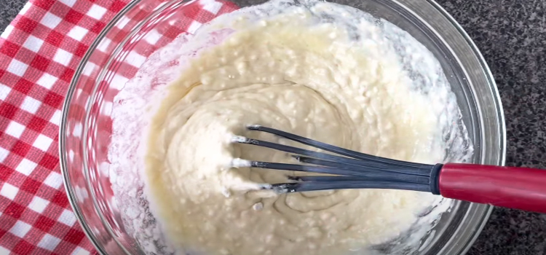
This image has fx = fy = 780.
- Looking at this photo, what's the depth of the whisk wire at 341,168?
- The depth is 17.1 inches.
